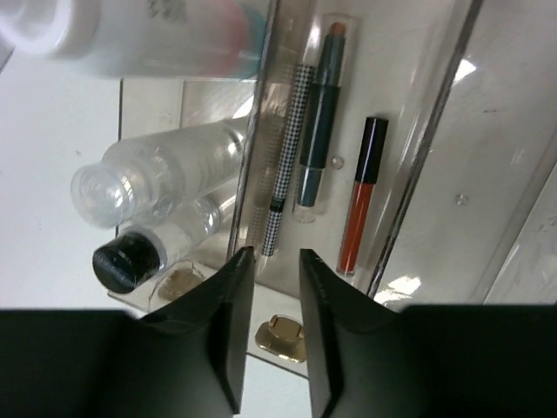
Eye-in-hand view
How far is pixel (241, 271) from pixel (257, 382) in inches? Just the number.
9.1

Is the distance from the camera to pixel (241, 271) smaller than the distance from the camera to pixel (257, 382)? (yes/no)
Yes

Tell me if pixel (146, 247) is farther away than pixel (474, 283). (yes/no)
No

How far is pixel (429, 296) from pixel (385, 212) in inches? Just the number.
2.6

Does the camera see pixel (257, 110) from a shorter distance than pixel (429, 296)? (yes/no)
Yes

